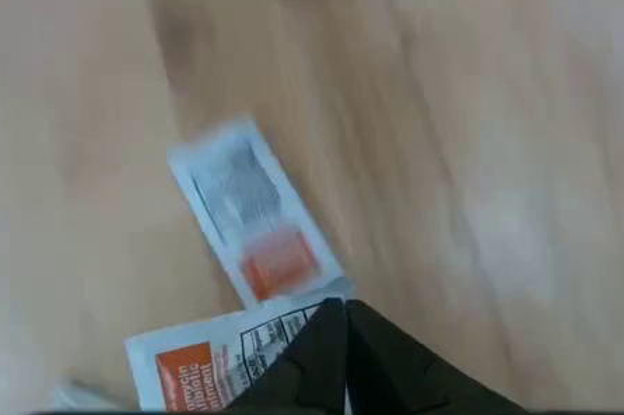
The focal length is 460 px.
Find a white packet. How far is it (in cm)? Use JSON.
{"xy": [262, 232], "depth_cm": 14.0}
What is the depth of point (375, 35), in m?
0.144
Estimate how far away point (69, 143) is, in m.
0.155
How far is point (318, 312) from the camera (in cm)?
9.7
